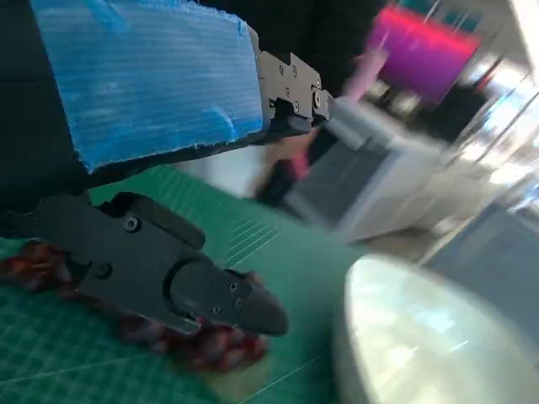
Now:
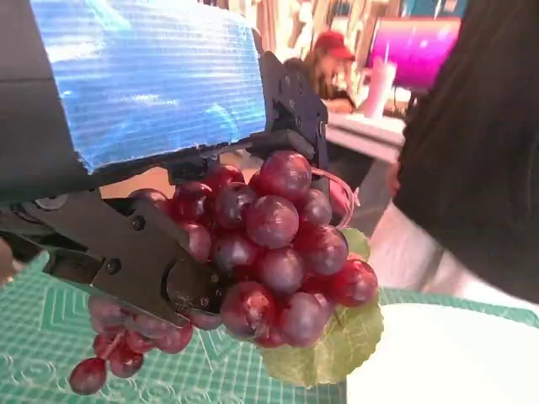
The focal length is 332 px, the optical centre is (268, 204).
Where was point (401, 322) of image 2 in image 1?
[380, 272]
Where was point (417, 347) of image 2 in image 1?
[386, 294]
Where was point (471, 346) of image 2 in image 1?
[423, 302]
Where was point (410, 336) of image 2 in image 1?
[383, 284]
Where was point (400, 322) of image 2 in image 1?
[379, 272]
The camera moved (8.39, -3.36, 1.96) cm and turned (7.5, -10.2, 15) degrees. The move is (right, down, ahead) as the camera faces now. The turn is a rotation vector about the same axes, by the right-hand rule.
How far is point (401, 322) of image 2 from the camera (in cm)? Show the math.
Same point in image 1: (380, 272)
Lens distortion: small
Without the rotation = (380, 272) rotated by (-7.5, 10.2, -15) degrees = (477, 283)
Disparity in x = 477 − 401 = 76 px
Pixels from centre = 477 − 268 = 209 px
Depth = (focal length × move right − pixels from centre × move ahead) ÷ disparity = (332 × 8.39 − 209 × 1.96) ÷ 76 = (2785.48 − 409.64) ÷ 76 = 2375.84 ÷ 76 = 31.3 cm
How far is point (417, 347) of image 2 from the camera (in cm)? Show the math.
Same point in image 1: (386, 294)
Lens distortion: small
Without the rotation = (386, 294) rotated by (-7.5, 10.2, -15) degrees = (493, 306)
Disparity in x = 493 − 417 = 76 px
Pixels from centre = 493 − 268 = 225 px
Depth = (focal length × move right − pixels from centre × move ahead) ÷ disparity = (332 × 8.39 − 225 × 1.96) ÷ 76 = (2785.48 − 441) ÷ 76 = 2344.48 ÷ 76 = 30.8 cm
